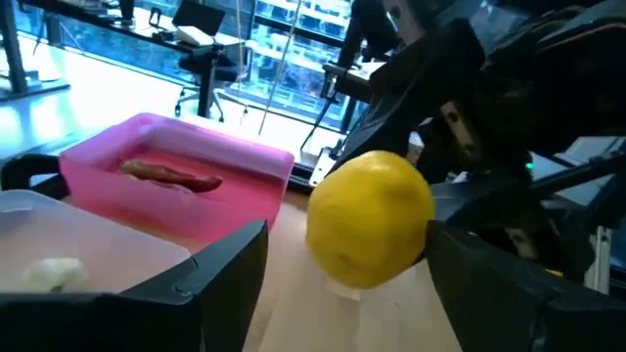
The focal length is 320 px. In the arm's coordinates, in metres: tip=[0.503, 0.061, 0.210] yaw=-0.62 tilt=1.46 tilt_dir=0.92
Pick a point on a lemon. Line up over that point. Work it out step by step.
Lemon: at (372, 220)
Going straight down, the gripper lands: below the picture
Error right in the picture ≈ 0.010 m
Error up in the picture ≈ 0.006 m
Picture right, in the arm's axes = (cos(yaw), sin(yaw)) = (cos(-0.62), sin(-0.62)) = (0.814, -0.581)
Picture up, in the arm's axes = (-sin(yaw), cos(yaw)) = (0.581, 0.814)
Move = error right × picture right + error up × picture up = 0.010 × (0.814, -0.581) + 0.006 × (0.581, 0.814) = (0.012, -0.001) m
Goal = tip + move = (0.503, 0.061) + (0.012, -0.001) = (0.515, 0.060) m
Distance to move = √(0.012² + (-0.001)²) = 0.012 m
Lined up to begin with (within 0.02 m)? 0.012 < 0.02, so yes
